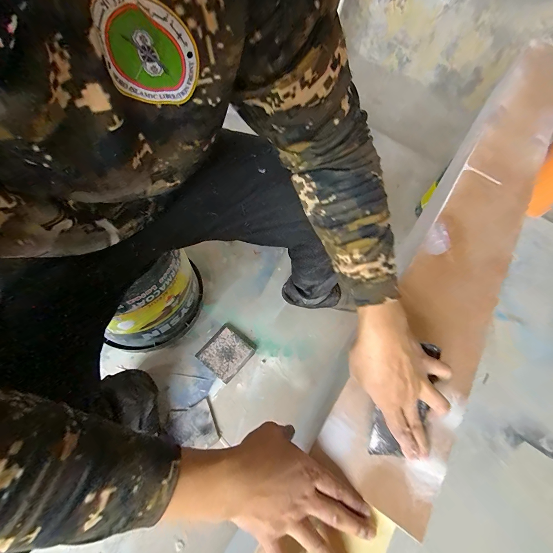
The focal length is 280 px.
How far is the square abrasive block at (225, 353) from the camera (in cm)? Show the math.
Opposite edges: (245, 335), (211, 372)
True size: about 13.9 cm
Size in pixels = sqrt((245 - 211)^2 + (372 - 335)^2) = 50 px
Depth = focal length * true size / size in pixels = 280 * 13.9 / 50 = 77.8 cm
